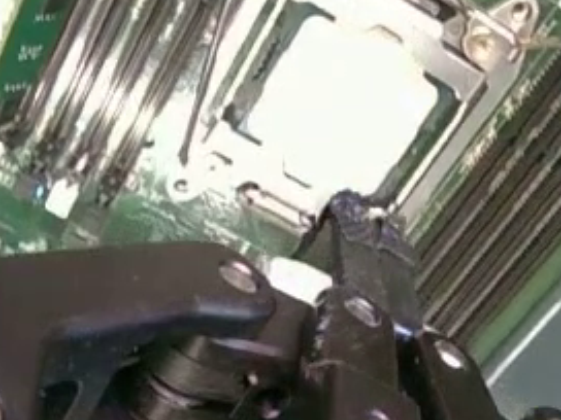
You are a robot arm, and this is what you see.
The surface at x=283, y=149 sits 24.0 cm from the camera.
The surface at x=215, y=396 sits 10.9 cm from the camera.
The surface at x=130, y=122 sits 24.4 cm from the camera.
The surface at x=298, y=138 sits 23.8 cm from the camera.
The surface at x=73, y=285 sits 9.3 cm from the camera.
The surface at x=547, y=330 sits 25.6 cm from the camera.
